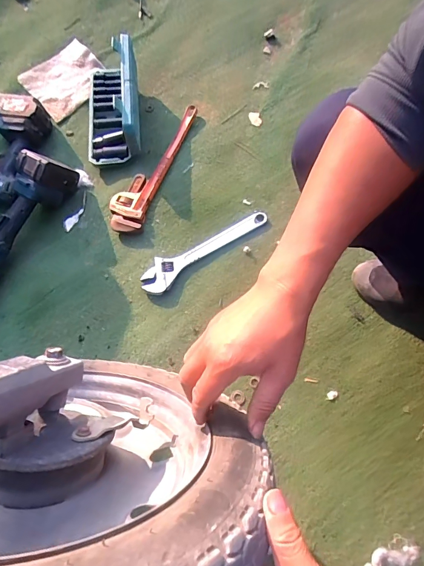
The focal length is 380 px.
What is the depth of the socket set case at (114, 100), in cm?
87.0
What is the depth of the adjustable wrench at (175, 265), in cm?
76.3
